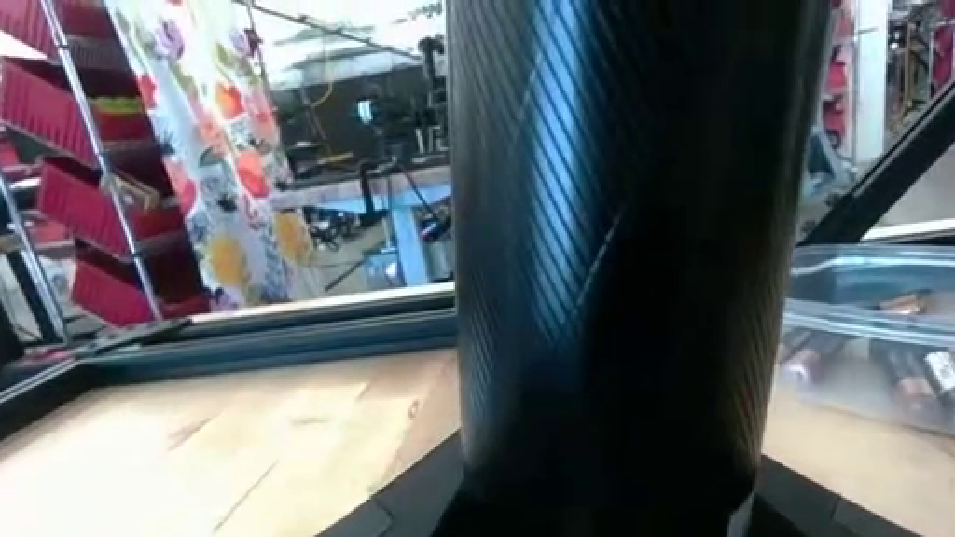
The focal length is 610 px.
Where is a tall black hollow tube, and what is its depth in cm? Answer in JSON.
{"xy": [635, 101], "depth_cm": 5.5}
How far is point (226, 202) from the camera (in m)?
2.677
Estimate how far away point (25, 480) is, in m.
0.318
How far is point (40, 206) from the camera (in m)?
2.508
